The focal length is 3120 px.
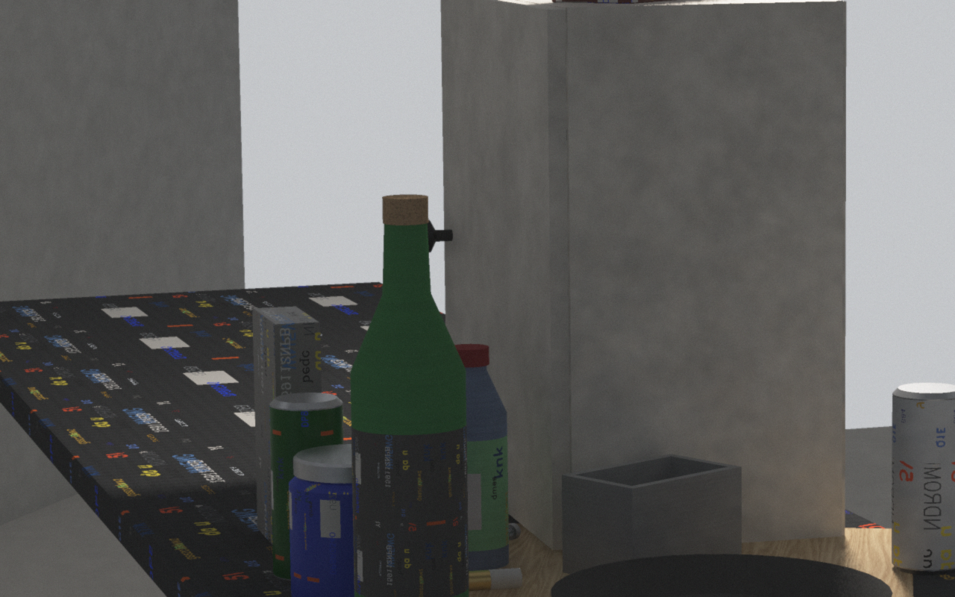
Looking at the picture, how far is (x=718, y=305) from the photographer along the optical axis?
235.1 cm

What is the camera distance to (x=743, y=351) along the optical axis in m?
2.360

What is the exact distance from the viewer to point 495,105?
8.093 ft

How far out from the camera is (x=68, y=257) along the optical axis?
6.559 metres

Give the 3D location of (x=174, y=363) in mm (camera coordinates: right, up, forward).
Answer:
(-319, -68, 3287)

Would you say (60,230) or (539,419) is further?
(60,230)

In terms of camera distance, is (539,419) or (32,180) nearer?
(539,419)

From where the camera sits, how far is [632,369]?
7.682ft

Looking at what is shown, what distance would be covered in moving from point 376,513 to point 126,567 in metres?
3.959

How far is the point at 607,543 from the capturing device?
2.249 meters

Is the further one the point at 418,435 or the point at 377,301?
the point at 377,301

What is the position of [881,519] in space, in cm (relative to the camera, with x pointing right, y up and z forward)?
(81.3, -44.3, 627.3)

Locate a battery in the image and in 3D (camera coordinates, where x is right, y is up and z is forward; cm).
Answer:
[495, 579], at (1.3, -20.1, 223.0)

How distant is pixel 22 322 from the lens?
3.603 metres

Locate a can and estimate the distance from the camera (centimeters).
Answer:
(924, 478), 225.0 centimeters

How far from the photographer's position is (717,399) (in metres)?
2.360

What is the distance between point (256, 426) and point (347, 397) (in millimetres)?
625

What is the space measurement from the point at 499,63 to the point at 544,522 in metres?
0.363

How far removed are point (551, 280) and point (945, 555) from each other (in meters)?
0.353
